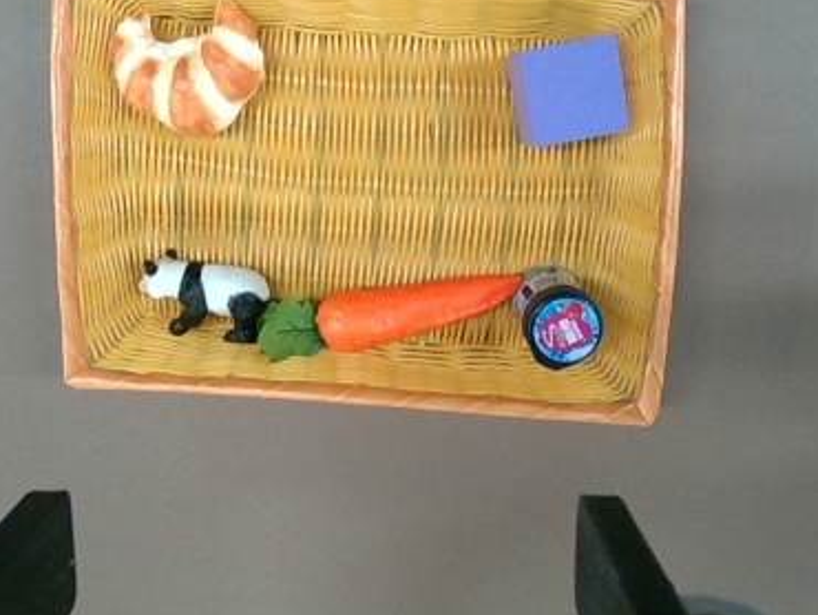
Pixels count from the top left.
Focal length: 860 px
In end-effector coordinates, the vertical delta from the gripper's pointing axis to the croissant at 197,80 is 11.9 cm up.
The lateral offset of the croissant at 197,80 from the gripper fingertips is 10.7 cm left.
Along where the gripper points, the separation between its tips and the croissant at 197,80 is 40.1 cm.
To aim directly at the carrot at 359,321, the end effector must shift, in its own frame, down.
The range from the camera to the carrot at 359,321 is 58.7 cm.
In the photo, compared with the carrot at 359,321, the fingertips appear lower.
